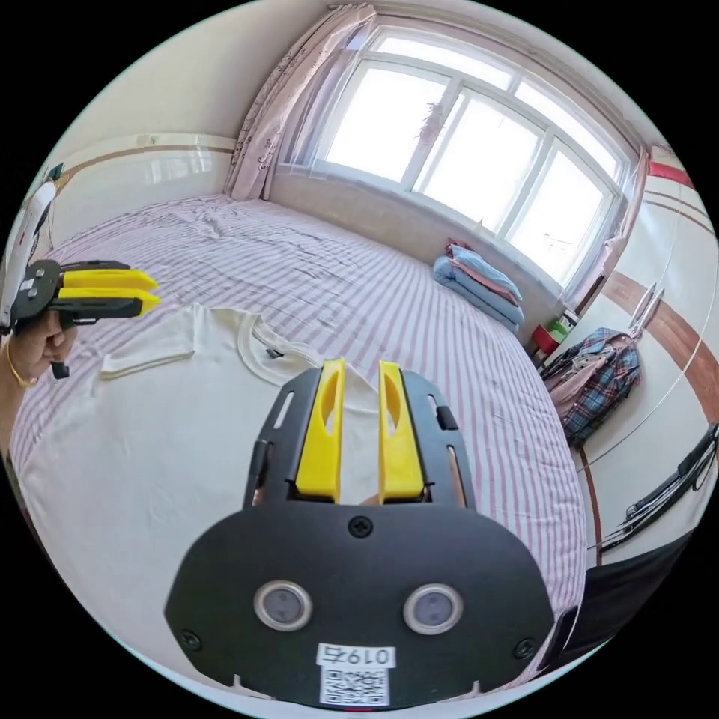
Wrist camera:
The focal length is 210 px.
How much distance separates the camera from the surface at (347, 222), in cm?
170.8
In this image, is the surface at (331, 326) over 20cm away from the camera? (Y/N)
Y
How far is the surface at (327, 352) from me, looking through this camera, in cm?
50.7
